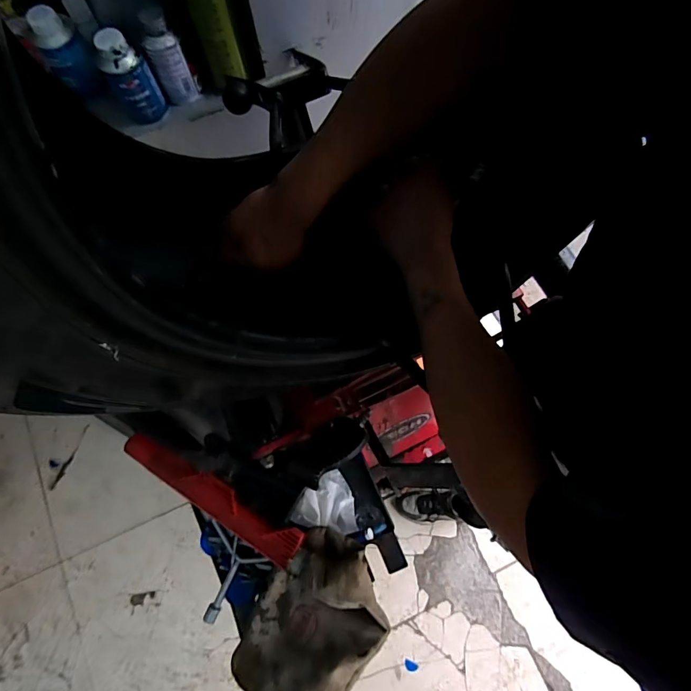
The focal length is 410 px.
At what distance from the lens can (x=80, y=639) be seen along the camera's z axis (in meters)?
1.246

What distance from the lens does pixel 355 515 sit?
552 millimetres

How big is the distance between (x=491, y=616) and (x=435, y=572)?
20.6cm

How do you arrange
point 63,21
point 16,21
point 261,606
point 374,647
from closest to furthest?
point 374,647
point 261,606
point 63,21
point 16,21

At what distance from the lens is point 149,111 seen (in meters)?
0.642

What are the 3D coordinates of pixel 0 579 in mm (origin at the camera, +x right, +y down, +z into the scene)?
(-1070, 729, 1292)

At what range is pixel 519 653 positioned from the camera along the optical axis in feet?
4.013

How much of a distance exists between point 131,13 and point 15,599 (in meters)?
1.603

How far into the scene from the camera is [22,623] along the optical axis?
1.268 metres

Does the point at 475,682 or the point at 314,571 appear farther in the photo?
the point at 475,682

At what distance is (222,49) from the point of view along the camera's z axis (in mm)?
599

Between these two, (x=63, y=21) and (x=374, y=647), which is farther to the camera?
(x=63, y=21)

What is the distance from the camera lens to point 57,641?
124.5 centimetres

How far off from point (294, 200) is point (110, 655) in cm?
152.3

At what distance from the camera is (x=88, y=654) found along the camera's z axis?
124.1 cm

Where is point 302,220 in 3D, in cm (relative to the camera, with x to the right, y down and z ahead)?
(-4.0, -11.8, 39.3)

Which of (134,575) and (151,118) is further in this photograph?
(134,575)

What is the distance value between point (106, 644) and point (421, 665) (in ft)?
3.130

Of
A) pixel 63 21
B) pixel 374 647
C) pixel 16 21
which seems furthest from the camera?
pixel 16 21

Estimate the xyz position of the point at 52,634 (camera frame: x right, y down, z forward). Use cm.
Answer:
(-87.9, 86.9, 124.5)

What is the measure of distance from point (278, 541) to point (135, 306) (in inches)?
13.89

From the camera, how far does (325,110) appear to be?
565mm

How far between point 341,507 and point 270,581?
4.82 inches
